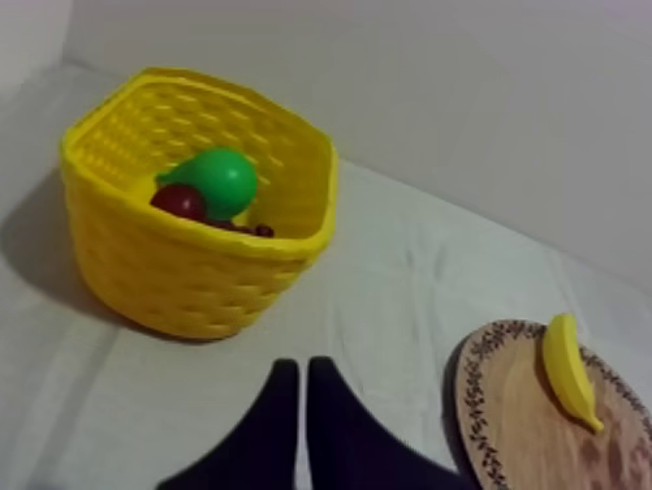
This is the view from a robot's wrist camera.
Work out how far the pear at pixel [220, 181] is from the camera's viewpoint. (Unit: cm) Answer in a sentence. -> The camera is separated from the pear at pixel [220, 181] by 41.5 centimetres.
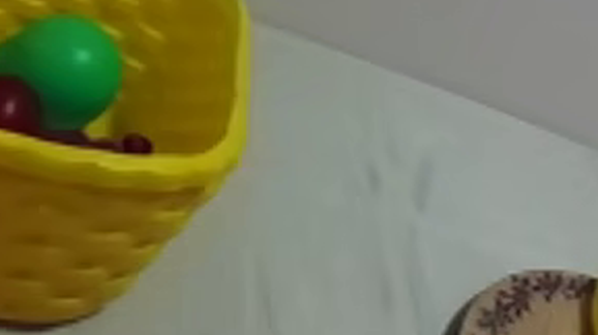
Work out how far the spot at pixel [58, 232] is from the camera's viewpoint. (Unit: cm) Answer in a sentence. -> The camera is separated from the spot at pixel [58, 232] by 28.4 centimetres.
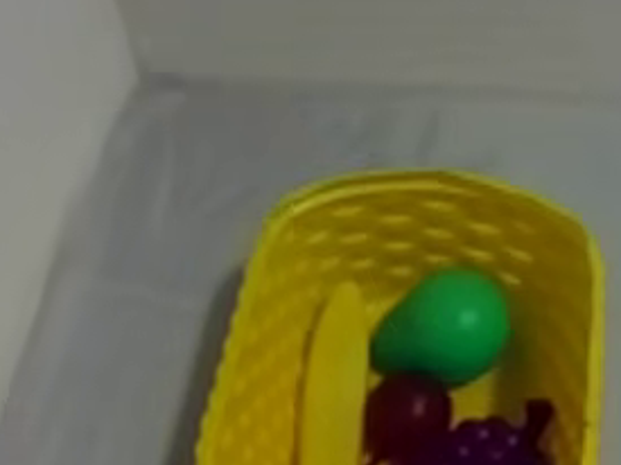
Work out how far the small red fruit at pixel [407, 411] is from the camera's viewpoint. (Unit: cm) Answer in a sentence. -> The camera is separated from the small red fruit at pixel [407, 411] by 48.0 centimetres.
